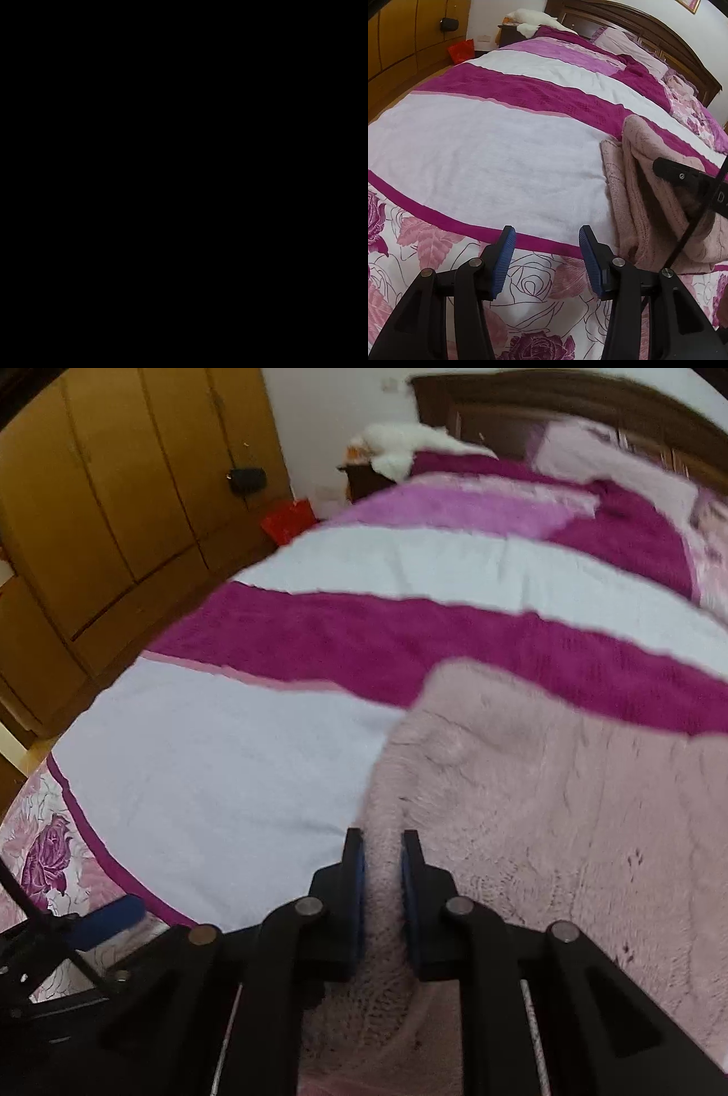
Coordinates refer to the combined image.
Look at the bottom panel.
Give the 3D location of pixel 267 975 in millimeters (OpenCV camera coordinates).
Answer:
(-19, 45, 51)

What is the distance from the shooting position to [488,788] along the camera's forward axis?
6.11 inches

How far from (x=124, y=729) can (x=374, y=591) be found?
1.116ft

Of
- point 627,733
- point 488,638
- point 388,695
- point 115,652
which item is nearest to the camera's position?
point 627,733

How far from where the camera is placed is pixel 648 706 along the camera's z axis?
21.4cm

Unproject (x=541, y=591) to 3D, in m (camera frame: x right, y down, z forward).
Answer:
(0.214, -0.175, 0.354)

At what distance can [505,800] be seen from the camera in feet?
0.49

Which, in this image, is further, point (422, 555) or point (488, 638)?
point (422, 555)

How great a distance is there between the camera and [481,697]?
188mm

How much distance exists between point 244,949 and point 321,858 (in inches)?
5.15

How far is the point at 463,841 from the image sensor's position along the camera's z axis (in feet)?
0.46

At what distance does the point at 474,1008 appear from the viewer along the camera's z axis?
42 mm

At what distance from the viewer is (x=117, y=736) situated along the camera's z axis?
309 millimetres

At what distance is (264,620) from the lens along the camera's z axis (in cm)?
39.9

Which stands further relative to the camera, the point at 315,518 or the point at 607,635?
the point at 315,518

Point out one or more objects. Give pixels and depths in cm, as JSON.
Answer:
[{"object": "pale pink fuzzy knit garment", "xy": [559, 816], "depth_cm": 14.3}, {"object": "bed", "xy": [224, 772], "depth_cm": 24.7}]

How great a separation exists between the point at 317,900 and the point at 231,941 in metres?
0.02

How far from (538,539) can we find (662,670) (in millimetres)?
351
